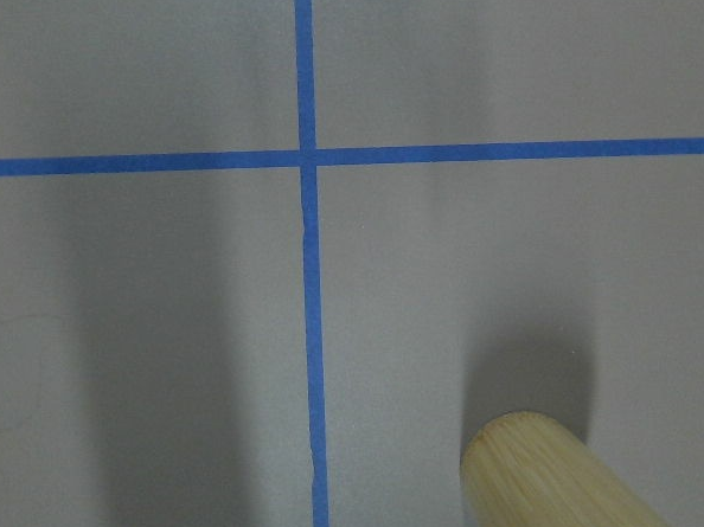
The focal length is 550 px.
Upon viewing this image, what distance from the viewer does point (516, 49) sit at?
1.072 ft

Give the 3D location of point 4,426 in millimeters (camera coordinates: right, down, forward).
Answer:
(-215, 101, 337)

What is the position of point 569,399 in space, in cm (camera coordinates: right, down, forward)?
(13.9, 8.7, 35.2)

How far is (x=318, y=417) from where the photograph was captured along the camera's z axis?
34.6cm

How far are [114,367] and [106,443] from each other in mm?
49

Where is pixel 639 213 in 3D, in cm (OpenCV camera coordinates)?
(17.8, -3.1, 34.1)

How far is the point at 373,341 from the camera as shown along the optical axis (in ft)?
1.122

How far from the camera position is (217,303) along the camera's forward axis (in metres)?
0.335

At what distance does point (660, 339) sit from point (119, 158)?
35.3 cm

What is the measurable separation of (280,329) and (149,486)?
0.129 meters

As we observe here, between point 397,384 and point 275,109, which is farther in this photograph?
point 397,384

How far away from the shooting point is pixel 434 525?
35.6 centimetres

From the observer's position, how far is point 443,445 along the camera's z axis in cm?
35.1

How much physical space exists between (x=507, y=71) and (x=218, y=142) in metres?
0.178

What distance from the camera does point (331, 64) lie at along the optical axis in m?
0.323

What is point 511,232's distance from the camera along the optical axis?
0.339 m

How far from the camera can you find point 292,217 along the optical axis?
0.332 m

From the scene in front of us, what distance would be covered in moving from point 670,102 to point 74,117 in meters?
0.358

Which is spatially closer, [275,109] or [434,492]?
[275,109]
